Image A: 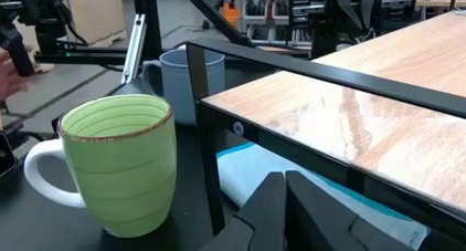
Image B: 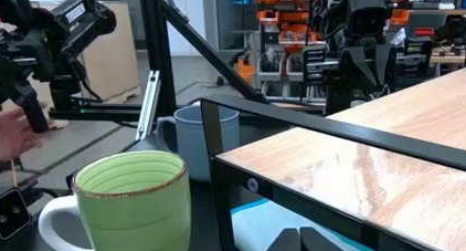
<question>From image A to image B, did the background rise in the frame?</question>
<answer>no</answer>
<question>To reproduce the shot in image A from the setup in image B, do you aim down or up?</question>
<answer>down</answer>
